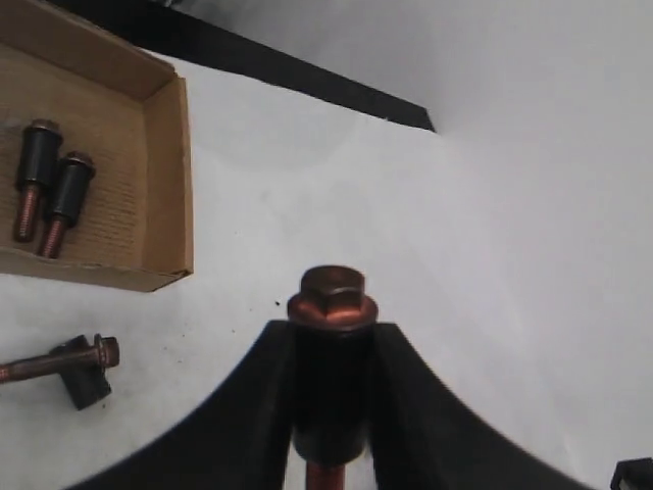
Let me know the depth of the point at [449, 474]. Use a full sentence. From where the picture was taken, the point at [449, 474] is about 6.2 cm away.
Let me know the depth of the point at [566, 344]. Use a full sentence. From where the picture was taken, the point at [566, 344] is about 69.5 cm away.
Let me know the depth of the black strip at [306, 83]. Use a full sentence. From where the picture was taken, the black strip at [306, 83] is about 57.2 cm away.
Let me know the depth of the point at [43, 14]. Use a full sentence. From where the picture was taken, the point at [43, 14] is about 30.3 cm away.
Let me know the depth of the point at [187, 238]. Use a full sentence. From where the picture was taken, the point at [187, 238] is about 30.7 cm away.
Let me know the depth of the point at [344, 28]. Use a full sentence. From where the picture was taken, the point at [344, 28] is about 94.0 cm away.
